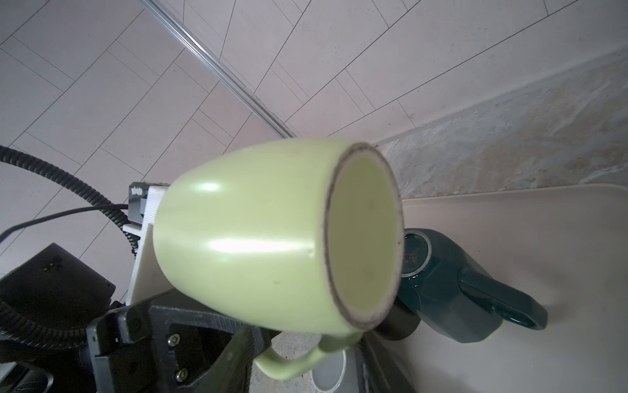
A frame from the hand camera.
Prompt: does the spot at (419, 136) sit further than 30 centimetres away from the lens
Response: yes

Prompt: is the camera less than 20 centimetres away from the spot at (445, 102)
Response: no

Prompt: What's the distance from my viewpoint to the spot at (524, 82)? Report lengths in centimetres. Just the number.
Response: 34.9

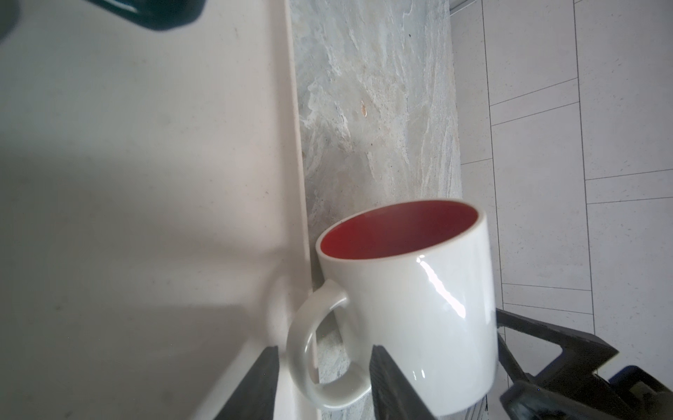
Prompt: does the spot at (462, 371) sit further than 9 centimetres away from the lens
Response: yes

Prompt: is the camera less than 16 centimetres away from the spot at (272, 242)
Response: yes

Prompt: What's the distance from my viewpoint to the spot at (291, 26)? Report lengths in centimetres. Just the number.
Response: 13.2

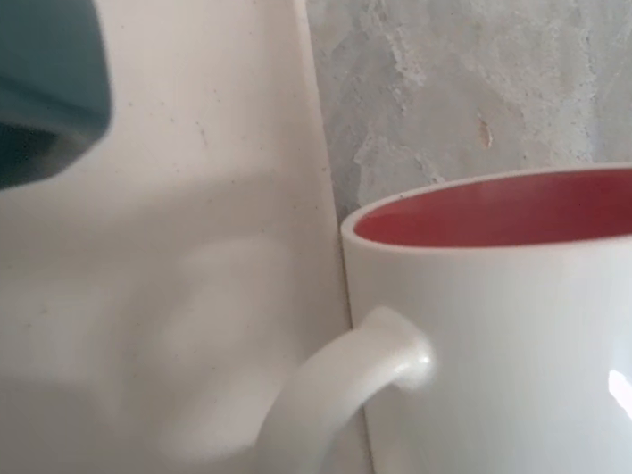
Prompt: does the spot at (327, 251) sit further than 8.6 centimetres away from the lens
Response: yes

Prompt: is the camera less than 17 centimetres away from the spot at (256, 240)
Response: yes

Prompt: What's the distance from my viewpoint to the spot at (211, 1)? Report lengths in centimetres. Just the number.
Response: 12.5

